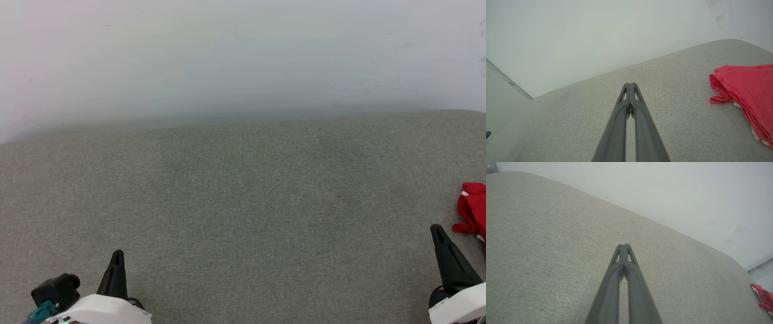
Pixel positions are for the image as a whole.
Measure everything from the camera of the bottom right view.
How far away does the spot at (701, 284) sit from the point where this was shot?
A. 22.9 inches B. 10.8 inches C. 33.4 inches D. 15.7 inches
B
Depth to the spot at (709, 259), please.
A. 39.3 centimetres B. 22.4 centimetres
A
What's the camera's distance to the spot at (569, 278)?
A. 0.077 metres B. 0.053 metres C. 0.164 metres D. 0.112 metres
C
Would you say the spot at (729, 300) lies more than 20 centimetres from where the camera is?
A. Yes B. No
A
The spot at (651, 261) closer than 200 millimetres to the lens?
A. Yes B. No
B
